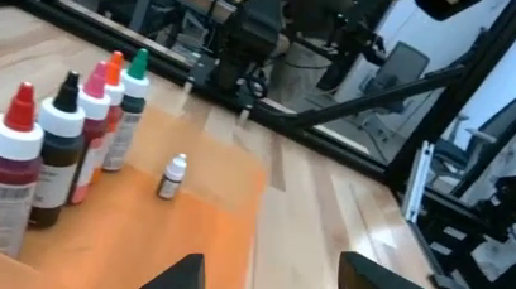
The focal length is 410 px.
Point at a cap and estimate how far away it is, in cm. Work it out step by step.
Pixel: (135, 80)
Endpoints: (135, 56), (135, 96)
Apparent span = 96 - 56 = 40 px
True span ≈ 3.6 cm
Distance = focal length × true span / apparent span = 410 × 3.6 / 40 = 36.9 cm
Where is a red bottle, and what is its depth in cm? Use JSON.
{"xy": [9, 154], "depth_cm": 22.3}
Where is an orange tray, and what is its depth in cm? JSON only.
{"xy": [118, 237], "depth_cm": 34.3}
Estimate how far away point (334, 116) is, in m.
0.736
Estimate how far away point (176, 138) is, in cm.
42.1
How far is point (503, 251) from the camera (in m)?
2.493
